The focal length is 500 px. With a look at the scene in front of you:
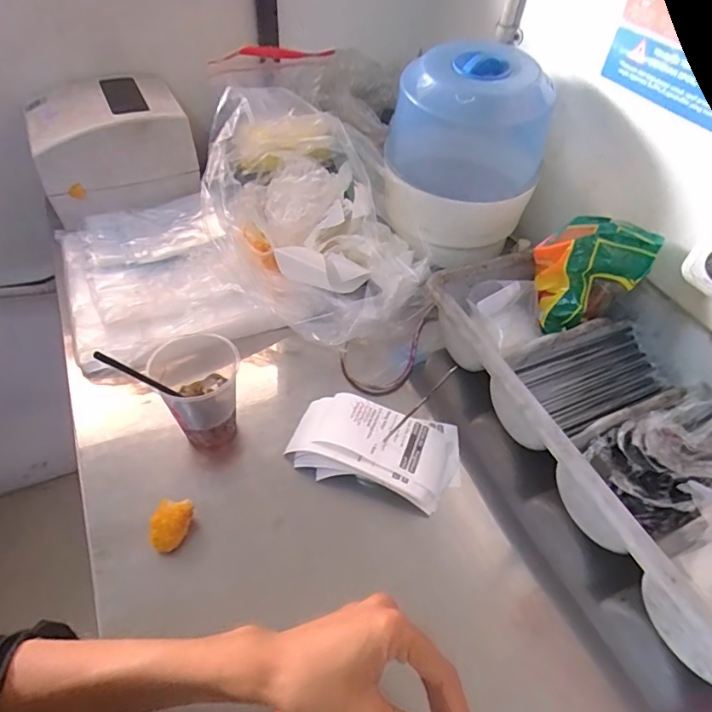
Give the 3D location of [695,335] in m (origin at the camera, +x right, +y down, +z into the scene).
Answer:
(0.410, -0.024, 0.602)

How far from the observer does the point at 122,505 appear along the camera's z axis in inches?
20.33

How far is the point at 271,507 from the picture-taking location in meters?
0.52

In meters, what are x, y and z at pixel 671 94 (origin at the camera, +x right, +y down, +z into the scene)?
(0.359, -0.297, 0.568)

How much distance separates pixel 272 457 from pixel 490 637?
10.92 inches

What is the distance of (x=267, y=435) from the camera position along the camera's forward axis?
0.57 m

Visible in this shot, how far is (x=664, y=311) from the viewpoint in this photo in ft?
2.06

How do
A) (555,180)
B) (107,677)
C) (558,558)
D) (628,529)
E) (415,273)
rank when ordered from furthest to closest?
(555,180), (415,273), (558,558), (628,529), (107,677)

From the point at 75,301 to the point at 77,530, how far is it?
3.654ft

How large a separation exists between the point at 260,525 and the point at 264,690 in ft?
0.83

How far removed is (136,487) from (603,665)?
514mm

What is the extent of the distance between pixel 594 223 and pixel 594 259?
0.06m

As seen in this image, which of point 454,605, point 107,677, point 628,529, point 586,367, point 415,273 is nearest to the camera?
point 107,677

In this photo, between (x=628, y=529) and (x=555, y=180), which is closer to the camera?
(x=628, y=529)

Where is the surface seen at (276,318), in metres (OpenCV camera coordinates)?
(-0.103, -0.048, 0.644)

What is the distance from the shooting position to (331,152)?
0.75 m

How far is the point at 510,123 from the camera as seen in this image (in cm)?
62.5

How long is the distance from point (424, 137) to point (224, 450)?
502 mm

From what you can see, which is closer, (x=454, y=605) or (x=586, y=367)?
(x=454, y=605)

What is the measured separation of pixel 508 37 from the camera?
29.96 inches

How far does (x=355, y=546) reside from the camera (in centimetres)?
51.7

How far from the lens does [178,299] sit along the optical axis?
65.8 centimetres

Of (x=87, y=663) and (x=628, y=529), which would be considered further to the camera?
(x=628, y=529)
